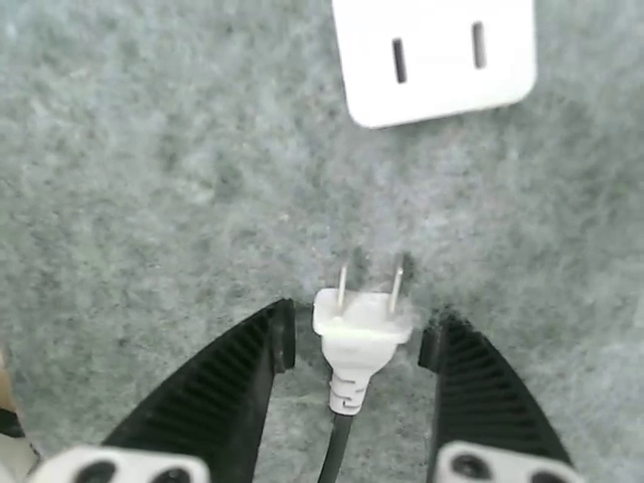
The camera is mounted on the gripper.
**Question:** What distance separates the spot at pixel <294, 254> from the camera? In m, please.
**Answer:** Roughly 0.132 m.

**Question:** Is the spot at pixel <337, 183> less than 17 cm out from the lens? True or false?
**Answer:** True.

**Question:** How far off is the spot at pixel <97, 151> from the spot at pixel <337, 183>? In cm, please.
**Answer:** Roughly 6.3 cm.

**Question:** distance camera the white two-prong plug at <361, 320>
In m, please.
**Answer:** I'd estimate 0.128 m.

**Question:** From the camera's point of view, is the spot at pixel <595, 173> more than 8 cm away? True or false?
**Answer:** True.

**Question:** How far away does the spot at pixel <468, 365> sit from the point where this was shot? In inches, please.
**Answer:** Maybe 4.1 in.

